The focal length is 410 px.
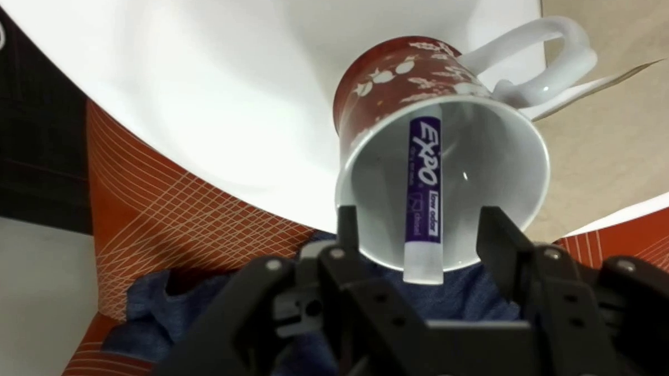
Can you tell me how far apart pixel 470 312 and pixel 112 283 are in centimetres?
62.3

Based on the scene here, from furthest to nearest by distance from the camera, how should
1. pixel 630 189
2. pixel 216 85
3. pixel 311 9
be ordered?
pixel 630 189, pixel 216 85, pixel 311 9

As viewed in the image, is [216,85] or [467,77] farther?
[216,85]

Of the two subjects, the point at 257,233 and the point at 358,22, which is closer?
the point at 358,22

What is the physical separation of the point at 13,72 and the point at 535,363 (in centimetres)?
123.4

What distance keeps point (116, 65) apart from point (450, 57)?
18.0 centimetres

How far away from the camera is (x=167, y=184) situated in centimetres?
60.4

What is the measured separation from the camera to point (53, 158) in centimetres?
110.4

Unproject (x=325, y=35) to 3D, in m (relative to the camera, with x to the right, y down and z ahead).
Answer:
(-0.005, -0.084, 0.224)

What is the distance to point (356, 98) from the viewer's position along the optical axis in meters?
0.20

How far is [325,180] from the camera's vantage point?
277 millimetres

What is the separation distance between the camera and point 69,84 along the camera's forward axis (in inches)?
39.26

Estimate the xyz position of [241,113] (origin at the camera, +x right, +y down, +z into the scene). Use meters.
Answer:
(-0.056, -0.045, 0.248)

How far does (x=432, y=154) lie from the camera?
19.1 cm

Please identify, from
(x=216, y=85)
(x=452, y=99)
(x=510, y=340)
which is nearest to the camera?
(x=510, y=340)

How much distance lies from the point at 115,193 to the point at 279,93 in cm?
48.4

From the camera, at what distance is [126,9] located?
21.4 cm

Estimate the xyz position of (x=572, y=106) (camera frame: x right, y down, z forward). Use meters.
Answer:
(0.148, -0.051, 0.253)

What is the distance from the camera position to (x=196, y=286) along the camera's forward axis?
2.223 feet

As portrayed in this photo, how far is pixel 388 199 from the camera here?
8.34 inches

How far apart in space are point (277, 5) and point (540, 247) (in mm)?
172

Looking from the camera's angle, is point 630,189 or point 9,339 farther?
point 9,339

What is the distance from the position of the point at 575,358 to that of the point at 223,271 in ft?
2.23
